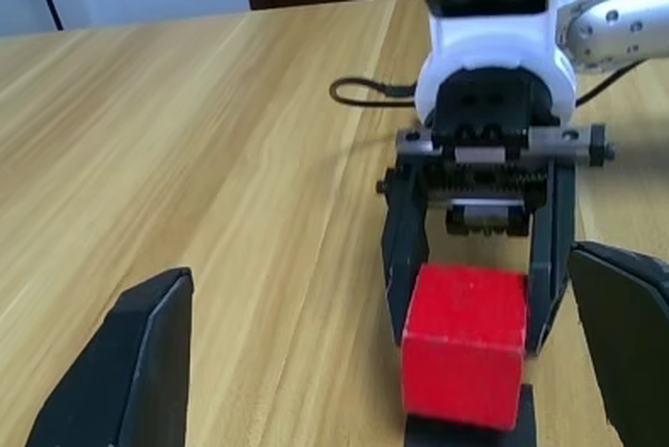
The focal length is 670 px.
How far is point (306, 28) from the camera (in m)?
0.636
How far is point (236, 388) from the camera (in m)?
0.293
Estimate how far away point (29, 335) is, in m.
0.339
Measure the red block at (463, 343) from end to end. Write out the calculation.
Physical size ≈ 5.8 cm
Endpoints: (454, 420), (473, 266)
Size in pixels = √((473 − 454)² + (420 − 266)²) = 155 px
